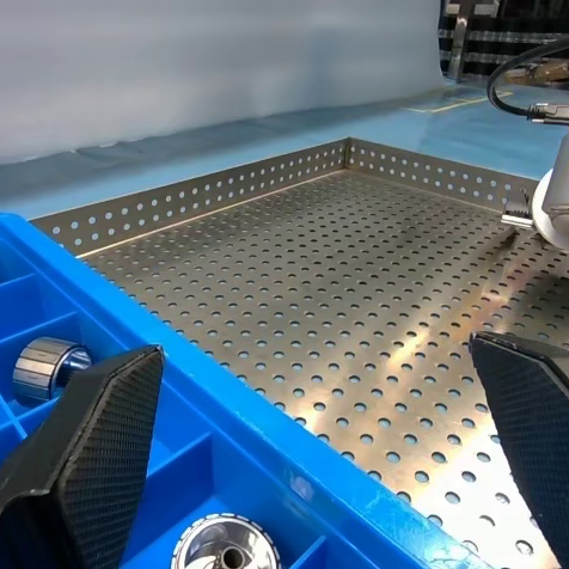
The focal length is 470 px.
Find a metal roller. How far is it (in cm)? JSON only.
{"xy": [47, 363], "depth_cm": 21.5}
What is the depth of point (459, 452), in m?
0.229
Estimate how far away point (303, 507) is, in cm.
14.4
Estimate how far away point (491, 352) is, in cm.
9.7
